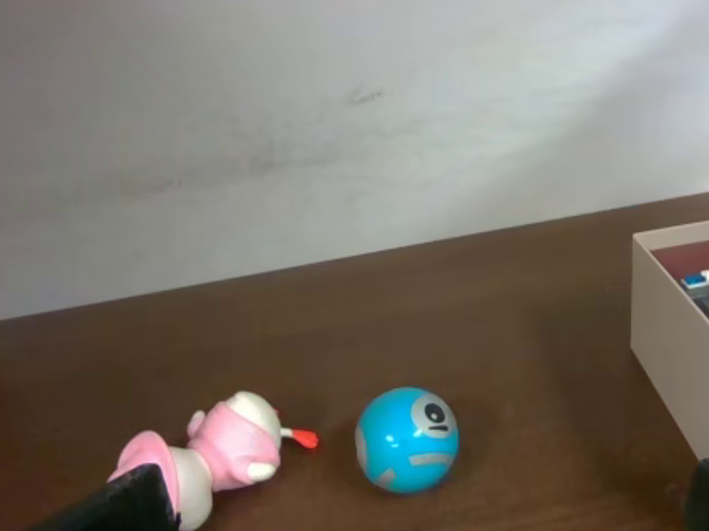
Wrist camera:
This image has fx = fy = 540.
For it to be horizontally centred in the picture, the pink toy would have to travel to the right.
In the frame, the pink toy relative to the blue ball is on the left.
